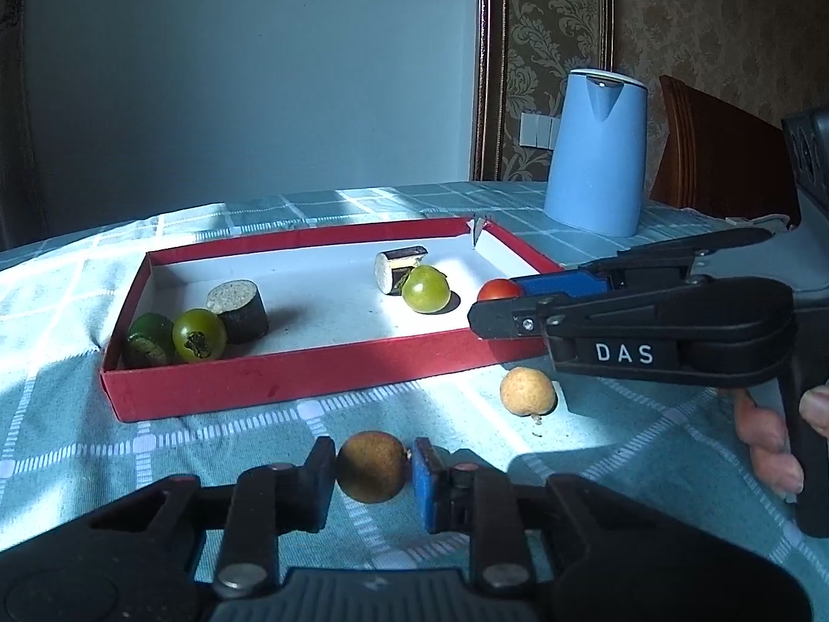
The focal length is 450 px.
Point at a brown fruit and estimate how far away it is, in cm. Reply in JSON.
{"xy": [372, 460], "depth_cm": 14.1}
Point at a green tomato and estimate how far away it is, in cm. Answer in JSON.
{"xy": [425, 291], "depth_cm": 31.4}
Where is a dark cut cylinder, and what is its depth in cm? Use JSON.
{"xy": [235, 302], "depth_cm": 26.8}
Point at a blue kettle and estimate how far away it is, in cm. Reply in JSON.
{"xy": [596, 171], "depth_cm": 52.6}
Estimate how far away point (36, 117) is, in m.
0.857
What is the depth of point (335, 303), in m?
0.337
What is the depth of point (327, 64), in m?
0.972
